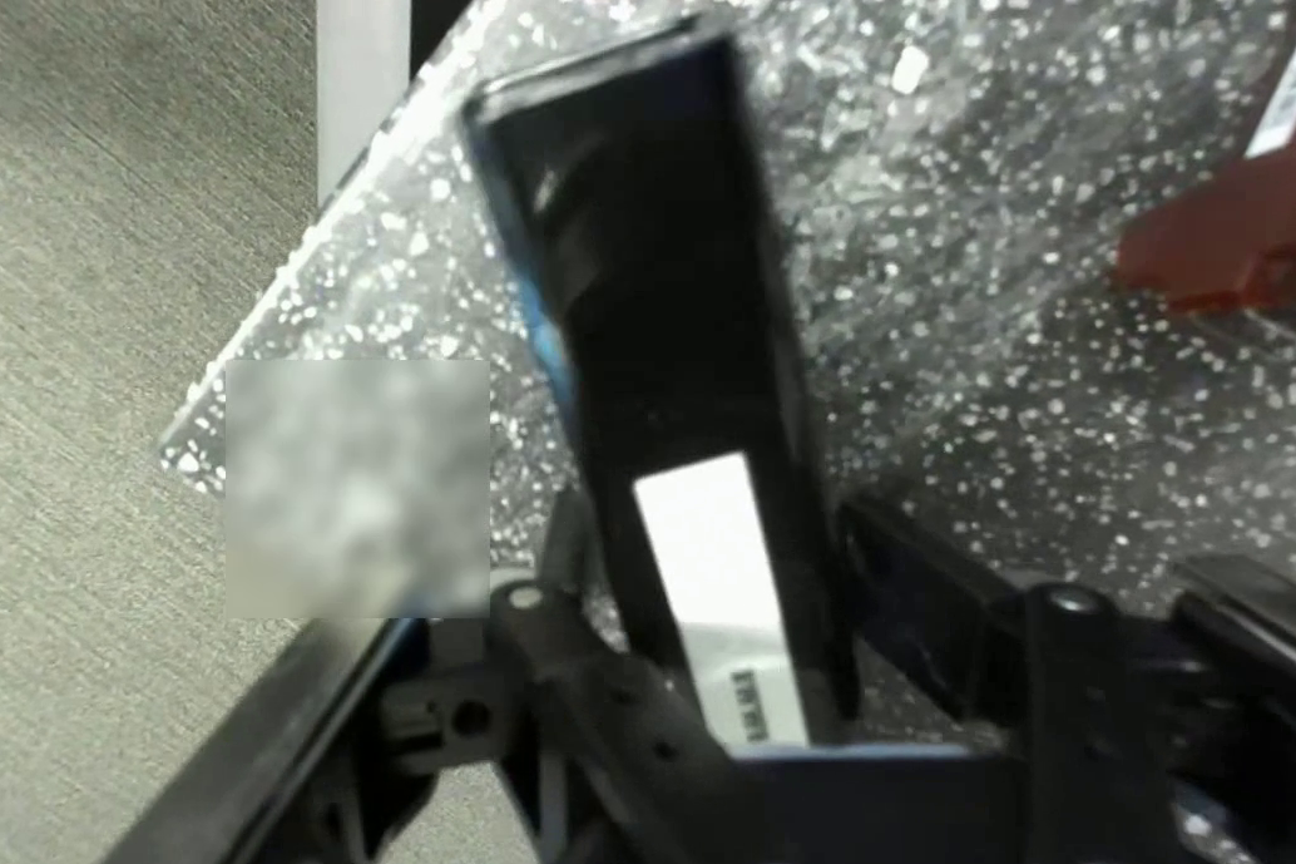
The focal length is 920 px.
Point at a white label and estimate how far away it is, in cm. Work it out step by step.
Location: (700, 512)
Endpoints: (677, 622), (778, 597)
Size in pixels = sqrt((778 - 677)^2 + (622 - 597)^2) = 104 px
Actual size: about 1.6 cm
Distance = focal length * actual size / size in pixels = 920 * 1.6 / 104 = 14.2 cm
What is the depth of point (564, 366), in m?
0.130
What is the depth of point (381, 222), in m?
0.156
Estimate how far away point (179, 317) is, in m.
1.044
